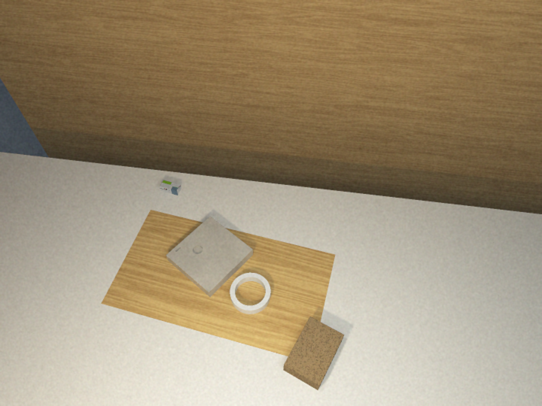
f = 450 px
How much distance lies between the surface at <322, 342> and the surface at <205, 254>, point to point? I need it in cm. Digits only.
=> 36.7
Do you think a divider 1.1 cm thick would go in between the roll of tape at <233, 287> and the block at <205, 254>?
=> yes
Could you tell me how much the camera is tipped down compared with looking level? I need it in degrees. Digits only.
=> 55
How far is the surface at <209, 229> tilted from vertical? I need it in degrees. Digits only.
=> 90
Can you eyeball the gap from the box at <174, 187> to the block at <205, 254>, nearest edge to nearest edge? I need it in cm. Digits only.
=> 13.9
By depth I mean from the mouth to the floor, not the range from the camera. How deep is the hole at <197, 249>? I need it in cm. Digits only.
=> 0.8
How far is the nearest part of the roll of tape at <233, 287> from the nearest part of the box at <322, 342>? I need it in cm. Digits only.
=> 10.9
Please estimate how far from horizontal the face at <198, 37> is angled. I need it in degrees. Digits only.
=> 90
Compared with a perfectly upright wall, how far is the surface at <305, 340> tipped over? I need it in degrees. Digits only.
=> 90
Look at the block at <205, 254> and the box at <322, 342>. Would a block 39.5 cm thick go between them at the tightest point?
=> no
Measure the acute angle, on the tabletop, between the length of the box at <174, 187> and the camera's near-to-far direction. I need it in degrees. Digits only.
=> 73
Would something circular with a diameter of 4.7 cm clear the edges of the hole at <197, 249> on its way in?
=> no
